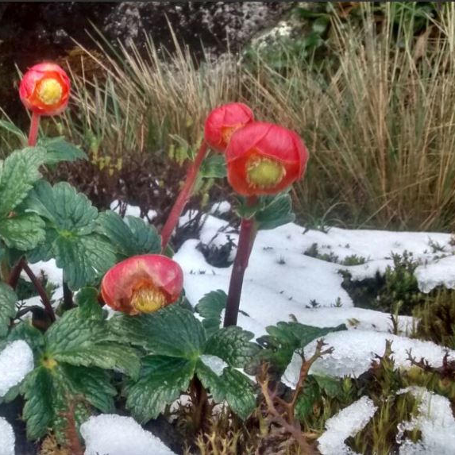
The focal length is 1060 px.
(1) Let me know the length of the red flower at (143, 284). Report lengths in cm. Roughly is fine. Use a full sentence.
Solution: The span of the red flower at (143, 284) along its longest direction is 5 centimeters.
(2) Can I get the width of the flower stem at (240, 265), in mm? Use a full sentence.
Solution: The physical width of the flower stem at (240, 265) comes out to 9 millimeters.
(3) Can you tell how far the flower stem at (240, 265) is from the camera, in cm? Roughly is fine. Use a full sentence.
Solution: The flower stem at (240, 265) appears at a camera distance of 68 centimeters.
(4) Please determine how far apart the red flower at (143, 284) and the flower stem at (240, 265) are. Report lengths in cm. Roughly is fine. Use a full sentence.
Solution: The red flower at (143, 284) and the flower stem at (240, 265) sit about 12 centimeters from each other.
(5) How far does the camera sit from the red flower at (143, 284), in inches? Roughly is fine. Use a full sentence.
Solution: The distance from the camera to the red flower at (143, 284) is 23 inches.
